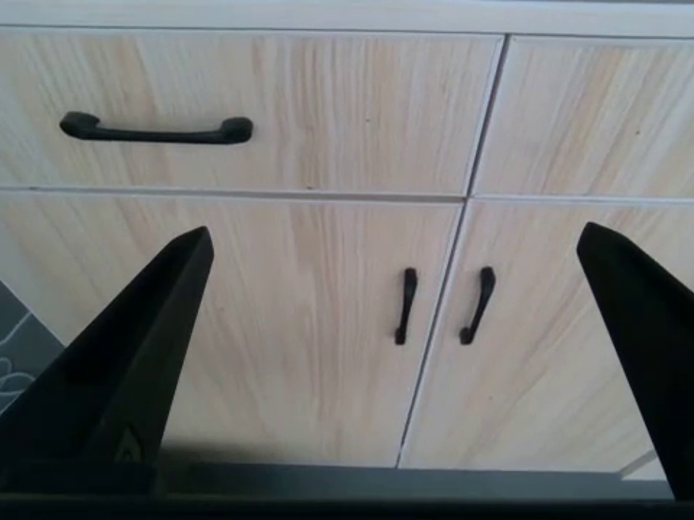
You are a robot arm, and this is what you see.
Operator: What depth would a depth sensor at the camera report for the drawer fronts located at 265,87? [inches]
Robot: 12.2 in
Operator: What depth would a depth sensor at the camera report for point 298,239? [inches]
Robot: 17.5 in
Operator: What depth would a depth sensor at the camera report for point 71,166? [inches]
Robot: 14.6 in
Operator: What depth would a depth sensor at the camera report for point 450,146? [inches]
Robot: 13.8 in
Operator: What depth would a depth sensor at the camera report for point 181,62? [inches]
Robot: 11.7 in
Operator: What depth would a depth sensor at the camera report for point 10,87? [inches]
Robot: 12.3 in
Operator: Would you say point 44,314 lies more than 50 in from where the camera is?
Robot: nope
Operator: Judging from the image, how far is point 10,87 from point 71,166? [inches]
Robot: 2.8 in
